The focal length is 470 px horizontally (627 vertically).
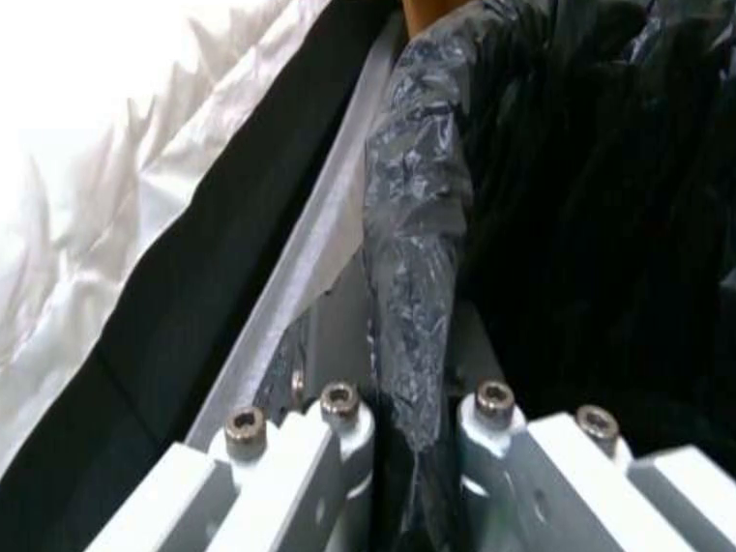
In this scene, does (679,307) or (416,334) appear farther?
(679,307)

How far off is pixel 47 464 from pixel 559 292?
0.336m

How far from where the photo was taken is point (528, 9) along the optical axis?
0.148m

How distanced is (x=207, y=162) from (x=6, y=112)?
0.174 meters

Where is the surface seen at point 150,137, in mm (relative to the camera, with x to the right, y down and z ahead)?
(-163, -77, 343)

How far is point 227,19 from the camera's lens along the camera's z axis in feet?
1.412

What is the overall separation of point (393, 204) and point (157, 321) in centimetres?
35.4

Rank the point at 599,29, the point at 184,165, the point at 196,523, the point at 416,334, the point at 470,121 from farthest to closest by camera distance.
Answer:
the point at 184,165 → the point at 599,29 → the point at 470,121 → the point at 416,334 → the point at 196,523

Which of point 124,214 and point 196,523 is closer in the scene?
point 196,523

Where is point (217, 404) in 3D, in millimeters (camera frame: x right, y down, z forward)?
(-144, 92, 440)

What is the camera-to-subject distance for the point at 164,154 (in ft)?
1.186

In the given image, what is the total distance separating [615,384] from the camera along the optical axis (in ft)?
0.726

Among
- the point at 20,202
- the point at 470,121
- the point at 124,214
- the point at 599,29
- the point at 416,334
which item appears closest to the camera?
the point at 416,334

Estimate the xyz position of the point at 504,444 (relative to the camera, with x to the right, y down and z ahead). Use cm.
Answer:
(2.5, 2.3, 8.7)

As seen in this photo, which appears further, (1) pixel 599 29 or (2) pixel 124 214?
(2) pixel 124 214

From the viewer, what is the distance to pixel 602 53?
16.1 cm

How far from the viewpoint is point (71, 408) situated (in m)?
0.332

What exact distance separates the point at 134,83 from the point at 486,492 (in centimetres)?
33.2

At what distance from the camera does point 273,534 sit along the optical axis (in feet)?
0.214

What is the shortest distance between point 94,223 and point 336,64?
524 mm

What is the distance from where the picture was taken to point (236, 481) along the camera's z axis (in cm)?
8.3

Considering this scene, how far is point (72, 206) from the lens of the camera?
280mm

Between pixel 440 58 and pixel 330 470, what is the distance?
0.292 ft
